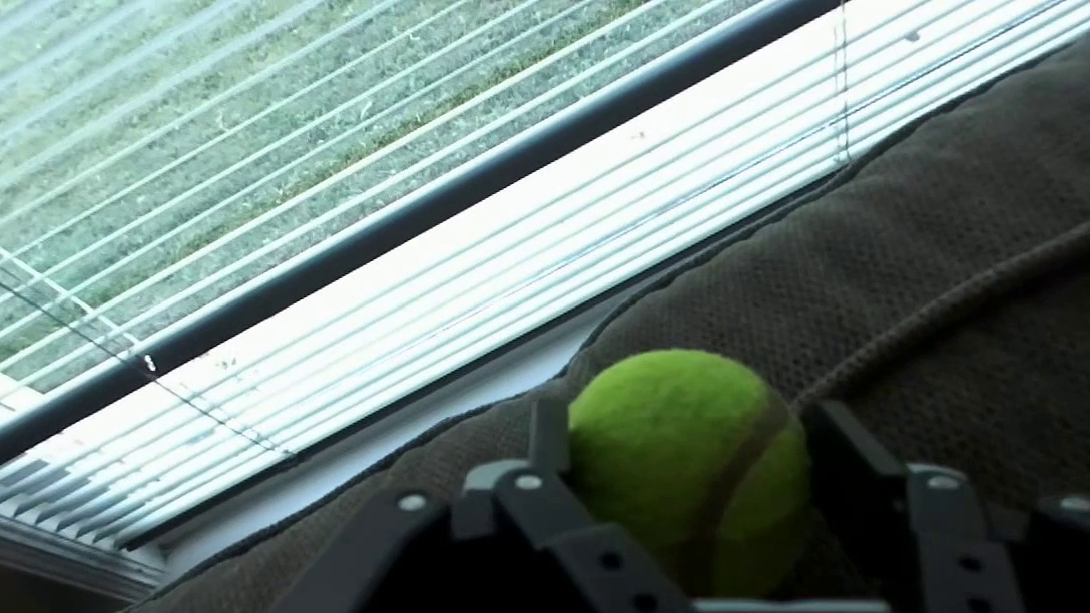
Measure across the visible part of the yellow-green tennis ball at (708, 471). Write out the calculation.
Real span ~ 5.8 cm
Edges: (594, 377), (801, 548)
Span in pixels = sqrt((801 - 594)**2 + (548 - 377)**2) = 268 px
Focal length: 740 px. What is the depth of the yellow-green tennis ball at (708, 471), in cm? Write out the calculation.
Depth = focal length * real span / span in pixels = 740 * 5.8 / 268 = 16.0 cm
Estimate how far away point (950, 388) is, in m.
0.175
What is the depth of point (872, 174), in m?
0.257
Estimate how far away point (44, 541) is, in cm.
58.8
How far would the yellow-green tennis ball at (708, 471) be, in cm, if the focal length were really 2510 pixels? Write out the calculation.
Depth = focal length * real span / span in pixels = 2510 * 5.8 / 268 = 54.3 cm
